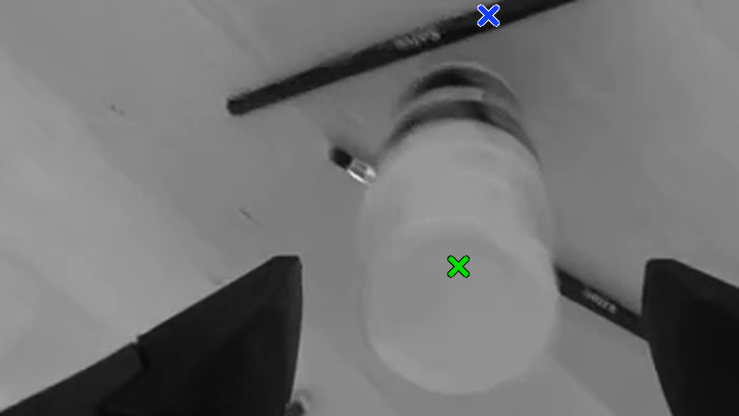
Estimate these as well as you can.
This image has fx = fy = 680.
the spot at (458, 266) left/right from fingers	0.5 cm to the left
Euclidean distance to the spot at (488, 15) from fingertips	8.5 cm
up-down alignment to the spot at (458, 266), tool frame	1.3 cm up
